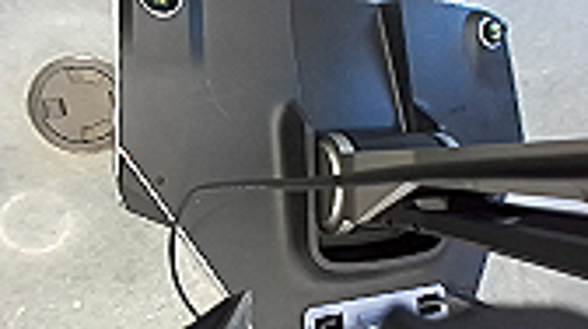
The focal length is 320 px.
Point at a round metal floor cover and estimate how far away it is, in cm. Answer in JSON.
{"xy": [71, 89], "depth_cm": 62.9}
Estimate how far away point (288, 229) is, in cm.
39.7
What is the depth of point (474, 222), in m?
0.223
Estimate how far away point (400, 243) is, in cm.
46.5
